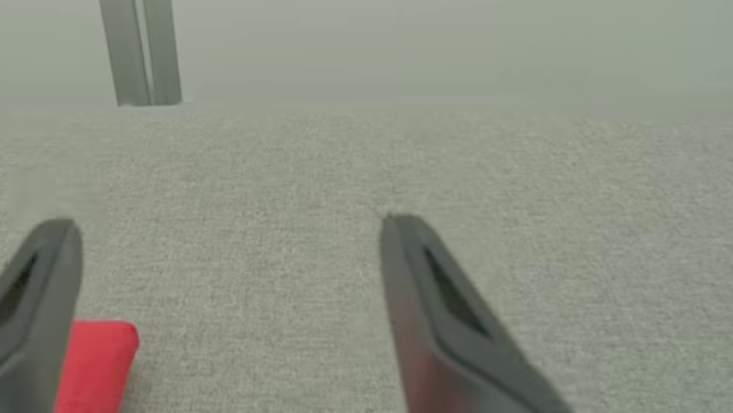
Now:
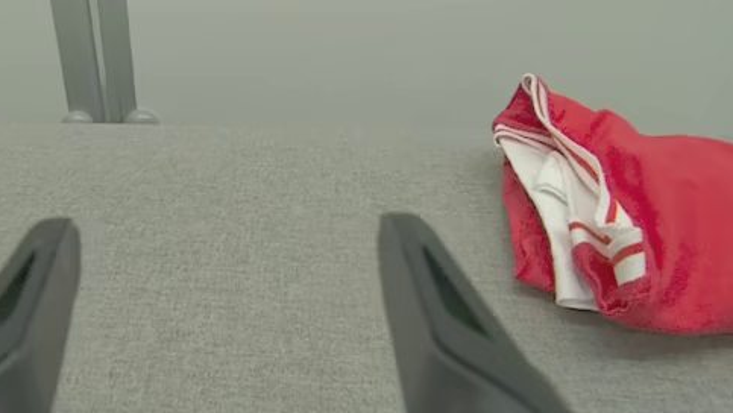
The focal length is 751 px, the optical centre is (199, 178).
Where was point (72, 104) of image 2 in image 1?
[120, 99]
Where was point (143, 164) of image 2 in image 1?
[212, 134]
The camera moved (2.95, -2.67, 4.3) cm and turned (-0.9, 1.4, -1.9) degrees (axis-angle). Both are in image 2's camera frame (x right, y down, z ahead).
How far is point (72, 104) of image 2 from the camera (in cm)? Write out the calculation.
Same point in image 1: (120, 99)
Lens distortion: small
Without the rotation = (120, 99) rotated by (0.9, -1.4, 1.9) degrees = (104, 84)
Parallax in x = 104 - 72 = 32 px
Pixels from centre = 104 - 199 = -95 px
Depth = (focal length * move right - pixels from centre * move ahead) / parallax = (751 * 2.95 - (-95) * 4.3) / 32 = (2215.45 - (-408.5)) / 32 = 2623.95 / 32 = 82.0 cm
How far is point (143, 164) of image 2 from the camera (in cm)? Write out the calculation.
Same point in image 1: (212, 134)
Lens distortion: small
Without the rotation = (212, 134) rotated by (0.9, -1.4, 1.9) degrees = (195, 122)
Parallax in x = 195 - 143 = 52 px
Pixels from centre = 195 - 199 = -4 px
Depth = (focal length * move right - pixels from centre * move ahead) / parallax = (751 * 2.95 - (-4) * 4.3) / 52 = (2215.45 - (-17.2)) / 52 = 2232.65 / 52 = 42.9 cm
